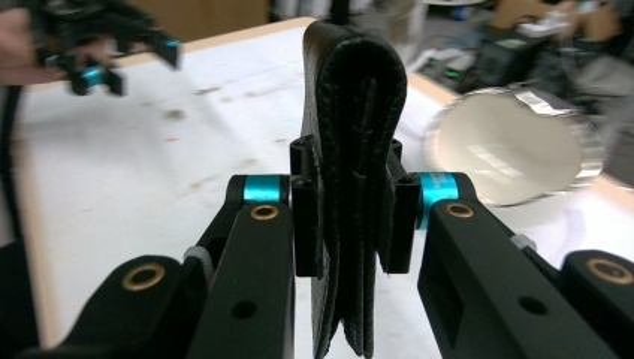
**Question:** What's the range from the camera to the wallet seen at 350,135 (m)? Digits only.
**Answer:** 0.085

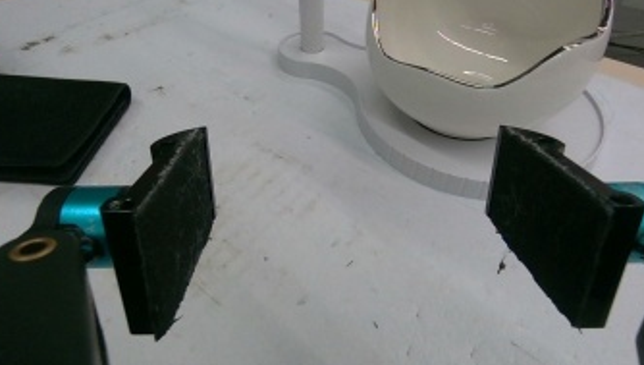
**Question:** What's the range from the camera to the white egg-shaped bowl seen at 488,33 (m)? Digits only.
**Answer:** 0.289

